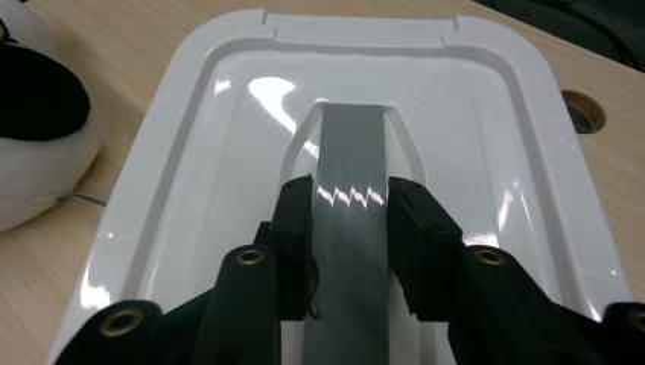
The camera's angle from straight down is 27°.
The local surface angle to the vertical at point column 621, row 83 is 90°.
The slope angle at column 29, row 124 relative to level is 71°.
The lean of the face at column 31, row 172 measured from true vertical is 7°.
